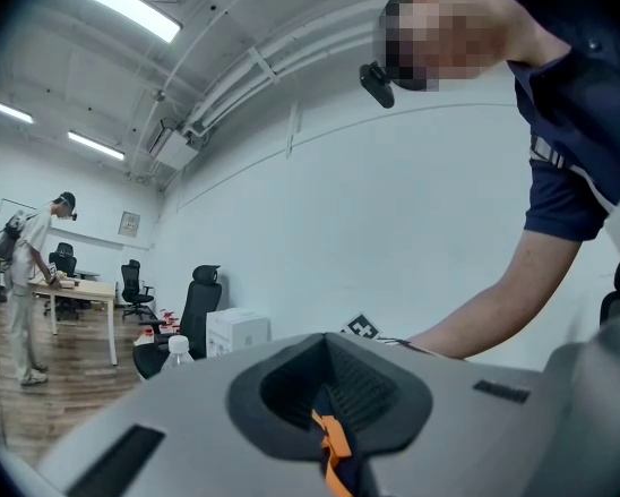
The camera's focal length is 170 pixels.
distance camera pixel x=432, y=116
Answer in cm. Round it.
Answer: Roughly 73 cm from the viewpoint.
How far is pixel x=432, y=116 to pixel x=186, y=333 in cm? Round it.
Answer: approx 238 cm
quick check: pixel x=255, y=103 or pixel x=196, y=348 closer to cam?
Answer: Closer: pixel x=196, y=348
Pixel x=234, y=169 and pixel x=277, y=313: which of them is farther from the lens?
Answer: Pixel x=234, y=169.
depth of pixel x=190, y=215
Answer in cm. Round it.
Answer: The camera is 221 cm from pixel x=190, y=215.
